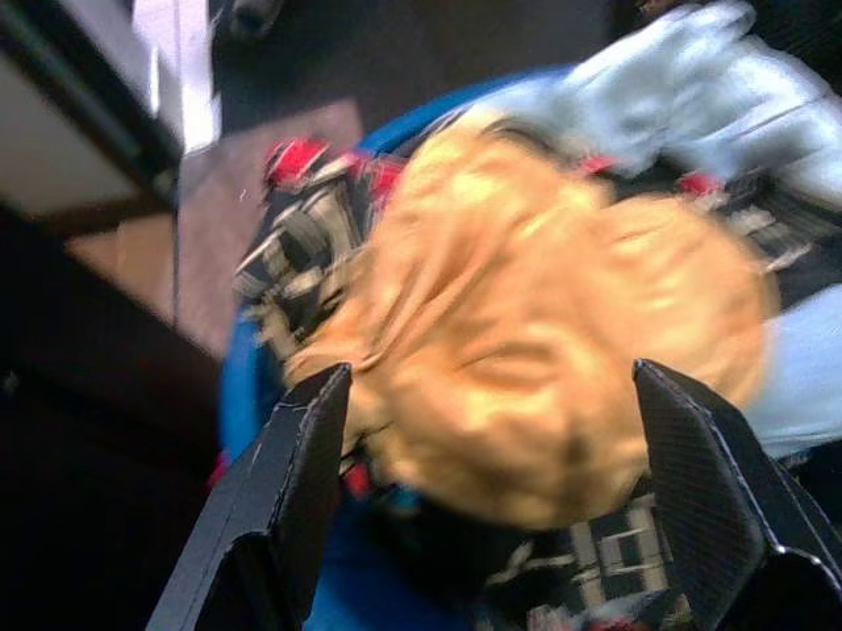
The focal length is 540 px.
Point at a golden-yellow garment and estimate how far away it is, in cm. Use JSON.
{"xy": [509, 292], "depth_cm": 18.0}
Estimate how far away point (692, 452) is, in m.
0.088
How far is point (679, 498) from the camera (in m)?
0.092
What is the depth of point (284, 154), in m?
0.254
